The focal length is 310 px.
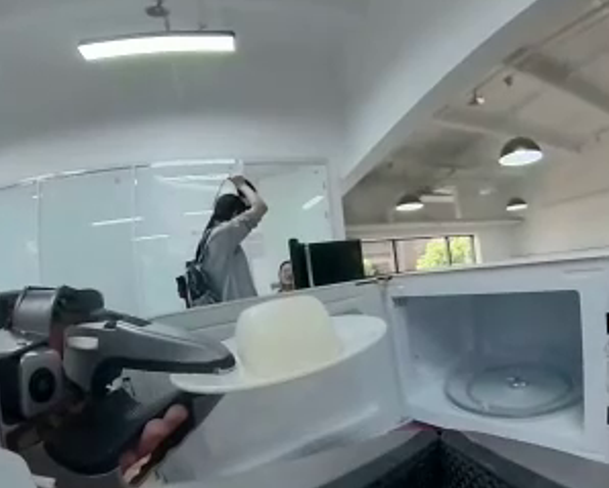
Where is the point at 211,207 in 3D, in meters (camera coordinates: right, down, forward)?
(-0.983, -0.384, 3.494)

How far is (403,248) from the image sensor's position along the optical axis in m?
5.036

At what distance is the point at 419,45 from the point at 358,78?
1218 millimetres

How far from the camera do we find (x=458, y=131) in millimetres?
4265

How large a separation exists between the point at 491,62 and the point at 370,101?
58.62 inches

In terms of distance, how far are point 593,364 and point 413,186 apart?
5.472 meters

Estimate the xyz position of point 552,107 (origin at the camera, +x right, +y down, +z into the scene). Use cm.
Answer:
(346.3, -224.0, 343.6)

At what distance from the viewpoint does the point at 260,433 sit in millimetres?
377

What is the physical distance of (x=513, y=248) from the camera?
4749 mm

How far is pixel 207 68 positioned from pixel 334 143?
168.8cm

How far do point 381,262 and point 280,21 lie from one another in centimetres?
358.7

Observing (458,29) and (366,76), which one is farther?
(366,76)

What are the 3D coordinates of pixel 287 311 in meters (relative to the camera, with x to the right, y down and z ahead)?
(-0.014, 0.048, 0.231)

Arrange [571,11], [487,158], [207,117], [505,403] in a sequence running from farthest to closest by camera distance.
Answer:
[487,158]
[207,117]
[571,11]
[505,403]

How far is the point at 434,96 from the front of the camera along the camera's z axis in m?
1.911

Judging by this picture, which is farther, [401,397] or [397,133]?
[397,133]

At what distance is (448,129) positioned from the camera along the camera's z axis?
4.266 meters

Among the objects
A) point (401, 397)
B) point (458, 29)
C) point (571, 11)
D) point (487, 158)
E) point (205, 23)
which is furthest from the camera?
point (487, 158)

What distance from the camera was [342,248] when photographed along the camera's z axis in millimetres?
1953

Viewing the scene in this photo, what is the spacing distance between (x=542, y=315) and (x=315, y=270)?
53.90 inches

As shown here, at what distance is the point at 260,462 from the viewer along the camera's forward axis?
0.366m

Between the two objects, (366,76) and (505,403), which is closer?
(505,403)

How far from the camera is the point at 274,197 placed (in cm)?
362.2
